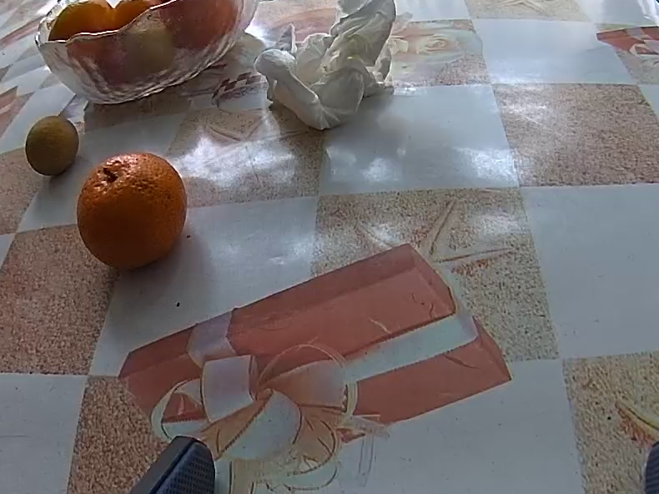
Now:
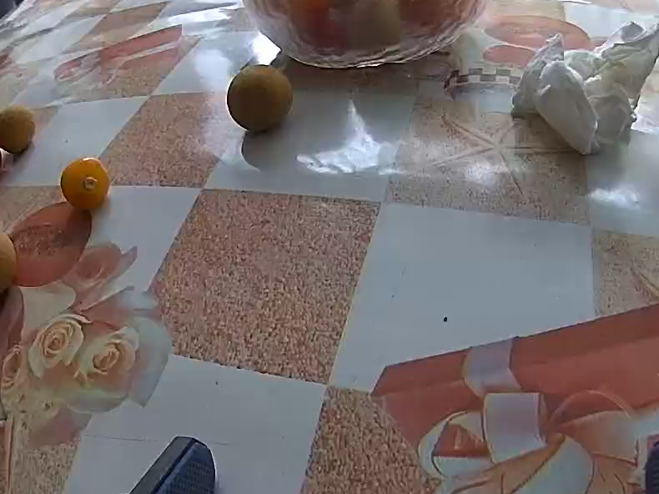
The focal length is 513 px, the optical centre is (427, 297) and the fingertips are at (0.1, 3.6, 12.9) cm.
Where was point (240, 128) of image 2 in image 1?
[41, 175]
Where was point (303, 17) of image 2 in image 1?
[82, 64]
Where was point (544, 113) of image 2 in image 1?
[282, 100]
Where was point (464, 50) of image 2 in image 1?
[237, 59]
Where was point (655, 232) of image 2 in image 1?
[386, 187]
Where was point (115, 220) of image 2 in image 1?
out of view
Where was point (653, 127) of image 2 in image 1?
[407, 88]
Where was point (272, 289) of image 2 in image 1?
[56, 305]
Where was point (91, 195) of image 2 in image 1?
out of view
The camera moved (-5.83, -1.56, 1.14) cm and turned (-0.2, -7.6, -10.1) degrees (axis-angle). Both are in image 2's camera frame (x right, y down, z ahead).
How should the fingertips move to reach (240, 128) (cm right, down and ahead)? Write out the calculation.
Match in image 1: (41, 175)
Lens distortion: too large to triangulate
Depth ≈ 18.7 cm
Right of the camera ≈ -7.4 cm
Down from the camera ≈ -6.7 cm
From the fingertips = (right, down, depth) - fingertips = (-7.4, -6.7, 18.7) - (0.1, 3.6, 12.9) = (-7.5, -10.3, 5.8) cm
Between the fingers? no
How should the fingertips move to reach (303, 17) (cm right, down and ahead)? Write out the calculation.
Match in image 1: (82, 64)
Lens distortion: too large to triangulate
Depth ≈ 17.3 cm
Right of the camera ≈ -4.8 cm
Down from the camera ≈ -10.8 cm
From the fingertips = (right, down, depth) - fingertips = (-4.8, -10.8, 17.3) - (0.1, 3.6, 12.9) = (-4.9, -14.4, 4.4) cm
Between the fingers? no
